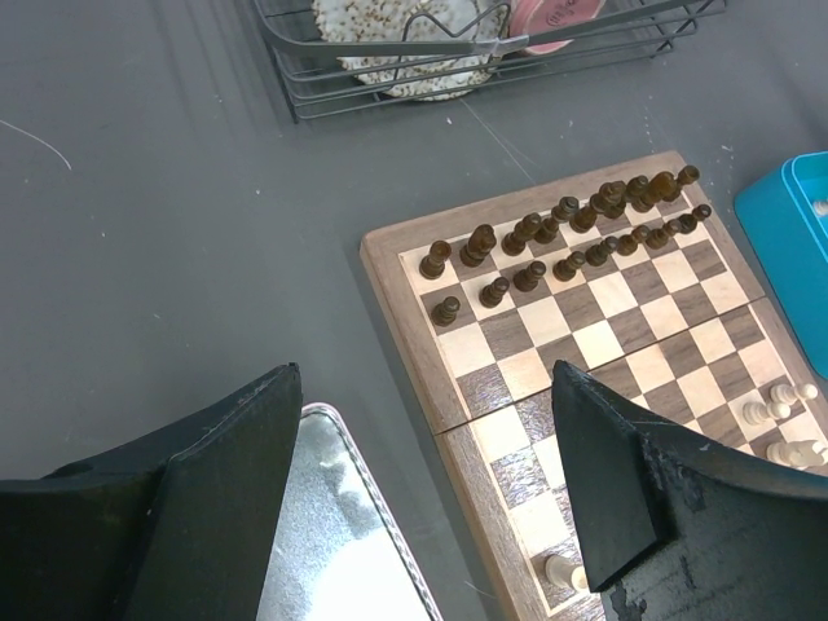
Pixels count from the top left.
Q: If the pale pawn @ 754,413 were pushed sideways toward the image's nearest edge, would it go left or right?
1. left
2. right
A: 2
Q: Reading the photo left to right like a line of English text, do you come to the blue tray @ 785,232 before or after the photo's centre?
1. after
2. before
A: 1
Q: Pulling the pale pawn to centre it in the picture: is the trailing edge its left or right side?
1. left
2. right
A: 2
Q: To put the blue tray @ 785,232 at the image centre by sliding the object itself, should it move left or right?
1. right
2. left
A: 2
